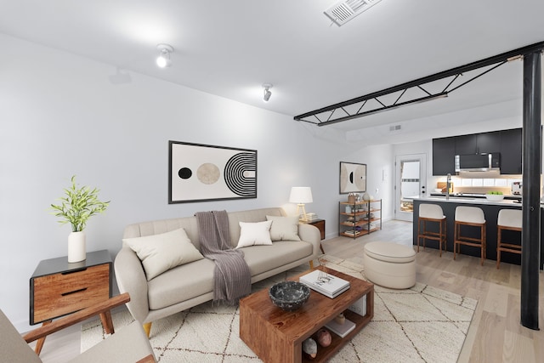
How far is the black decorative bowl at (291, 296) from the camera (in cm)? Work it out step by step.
Edges: (268, 295), (310, 295)
Real size ≈ 33.6 cm
Size in pixels = 310 - 268 = 42 px
Focal length ≈ 230 px
Depth = focal length · real size / size in pixels = 230 · 33.6 / 42 = 184.0 cm
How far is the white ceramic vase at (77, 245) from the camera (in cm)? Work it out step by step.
Edges: (76, 231), (76, 262)
Real size ≈ 28.7 cm
Size in pixels = 262 - 231 = 31 px
Depth = focal length · real size / size in pixels = 230 · 28.7 / 31 = 212.9 cm
